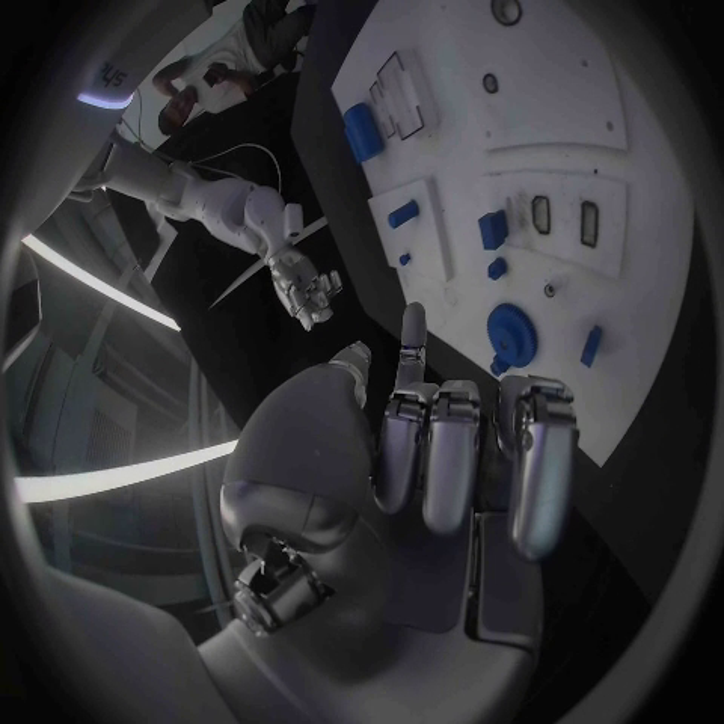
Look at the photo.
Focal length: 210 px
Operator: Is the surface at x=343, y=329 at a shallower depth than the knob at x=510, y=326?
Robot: no
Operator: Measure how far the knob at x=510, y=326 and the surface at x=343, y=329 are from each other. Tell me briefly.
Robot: The distance separating the knob at x=510, y=326 and the surface at x=343, y=329 is roughly 94 centimeters.
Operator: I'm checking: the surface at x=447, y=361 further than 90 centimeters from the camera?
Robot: no
